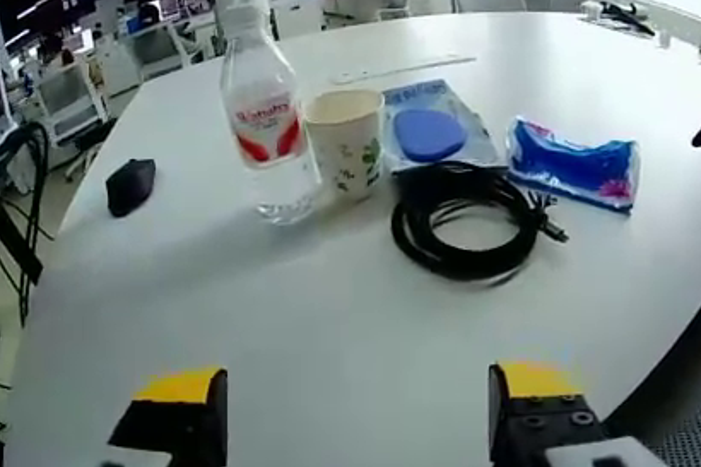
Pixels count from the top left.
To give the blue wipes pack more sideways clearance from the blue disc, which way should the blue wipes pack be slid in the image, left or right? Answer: right
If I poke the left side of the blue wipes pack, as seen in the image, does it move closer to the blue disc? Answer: no
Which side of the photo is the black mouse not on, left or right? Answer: right
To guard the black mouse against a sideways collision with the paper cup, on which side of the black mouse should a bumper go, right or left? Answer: right
